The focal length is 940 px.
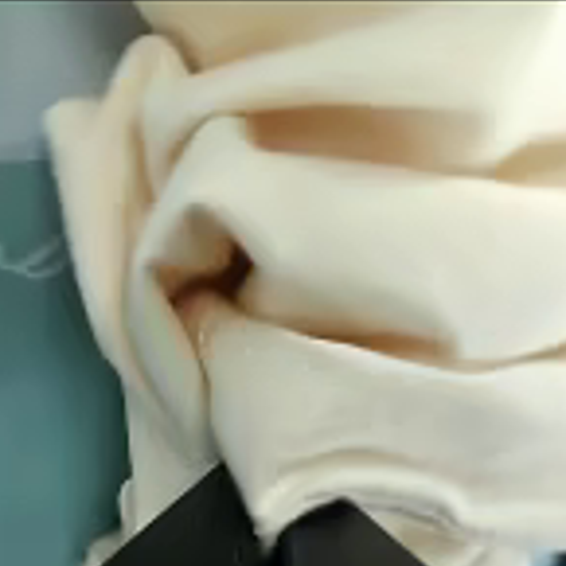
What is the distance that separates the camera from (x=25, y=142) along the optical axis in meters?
0.18

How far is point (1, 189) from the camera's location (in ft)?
0.57

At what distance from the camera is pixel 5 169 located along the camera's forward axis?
0.17m

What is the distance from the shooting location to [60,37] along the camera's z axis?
180mm

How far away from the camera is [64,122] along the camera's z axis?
17.5 centimetres

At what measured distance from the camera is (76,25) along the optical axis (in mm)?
182

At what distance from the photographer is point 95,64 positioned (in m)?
0.19

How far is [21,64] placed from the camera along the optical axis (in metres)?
0.17

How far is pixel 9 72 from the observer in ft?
0.57
